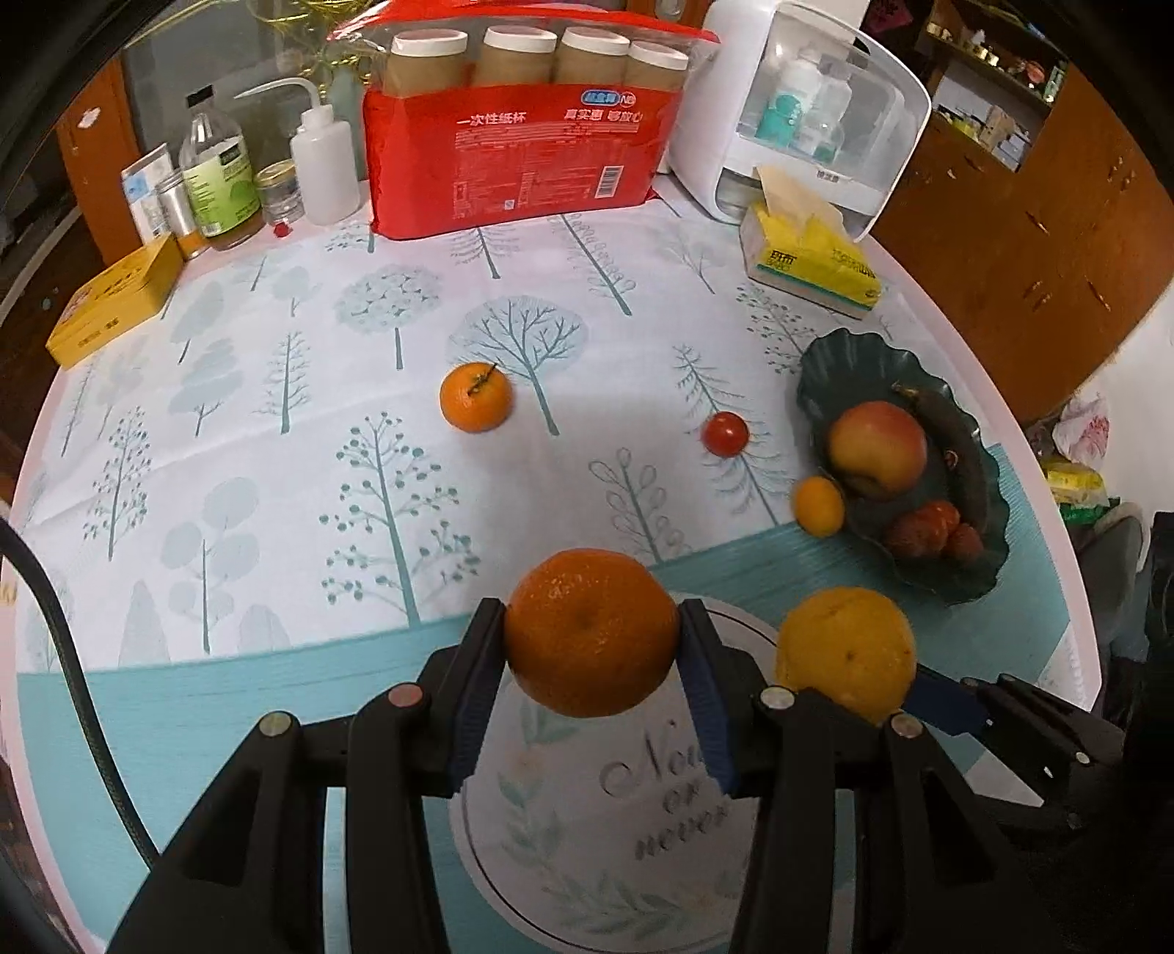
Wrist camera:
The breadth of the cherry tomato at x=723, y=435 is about 2.7 cm.
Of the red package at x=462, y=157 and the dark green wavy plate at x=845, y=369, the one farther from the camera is the dark green wavy plate.
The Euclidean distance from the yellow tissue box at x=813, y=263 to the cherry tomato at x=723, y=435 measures 23.6 cm.
